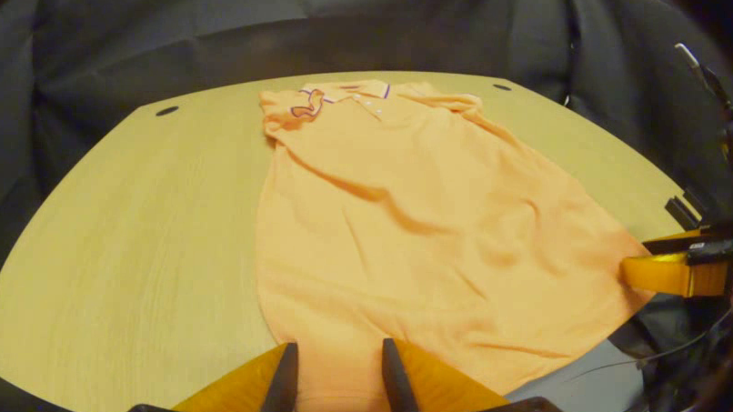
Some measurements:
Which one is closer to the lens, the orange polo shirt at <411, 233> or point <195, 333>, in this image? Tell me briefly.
Point <195, 333> is nearer the lens.
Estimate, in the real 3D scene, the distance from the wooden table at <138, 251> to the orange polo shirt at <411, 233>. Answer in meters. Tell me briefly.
Just about 0.246 m.
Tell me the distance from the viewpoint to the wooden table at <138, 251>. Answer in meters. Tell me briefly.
Close to 0.203 m.
